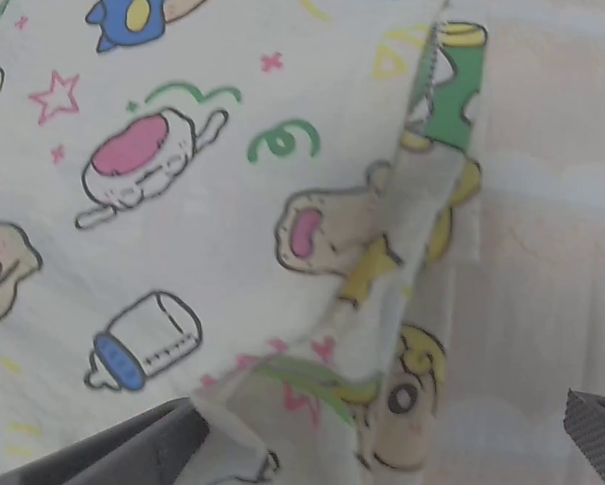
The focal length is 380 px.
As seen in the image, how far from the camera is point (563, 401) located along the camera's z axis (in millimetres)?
87

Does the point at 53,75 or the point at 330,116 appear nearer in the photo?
the point at 330,116

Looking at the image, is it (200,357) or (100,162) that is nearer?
(200,357)

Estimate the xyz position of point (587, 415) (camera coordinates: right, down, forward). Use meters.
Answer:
(0.066, 0.043, 0.071)

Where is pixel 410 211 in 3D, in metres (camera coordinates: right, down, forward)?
(0.027, -0.008, 0.093)

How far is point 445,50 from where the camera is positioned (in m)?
0.099

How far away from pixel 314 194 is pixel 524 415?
8.6cm

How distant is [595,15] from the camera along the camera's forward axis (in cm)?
11.0

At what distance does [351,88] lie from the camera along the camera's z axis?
106 millimetres

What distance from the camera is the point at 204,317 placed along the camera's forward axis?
10.3 cm

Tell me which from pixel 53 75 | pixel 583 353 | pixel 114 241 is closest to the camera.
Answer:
pixel 583 353

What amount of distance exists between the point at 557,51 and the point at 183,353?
0.162 m

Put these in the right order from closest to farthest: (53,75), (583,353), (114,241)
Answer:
(583,353) < (114,241) < (53,75)

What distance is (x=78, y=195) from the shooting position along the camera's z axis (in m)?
0.125

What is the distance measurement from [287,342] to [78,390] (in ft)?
0.208

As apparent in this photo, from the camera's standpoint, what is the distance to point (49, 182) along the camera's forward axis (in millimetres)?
130

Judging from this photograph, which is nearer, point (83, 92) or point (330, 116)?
point (330, 116)

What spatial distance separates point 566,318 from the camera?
93 mm

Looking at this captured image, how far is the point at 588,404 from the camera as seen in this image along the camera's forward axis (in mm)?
71

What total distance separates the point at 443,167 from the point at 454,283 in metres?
0.035

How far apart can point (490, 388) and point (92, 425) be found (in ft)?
0.369

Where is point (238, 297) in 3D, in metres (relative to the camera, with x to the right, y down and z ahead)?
(-0.017, 0.015, 0.103)

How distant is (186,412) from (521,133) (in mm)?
129
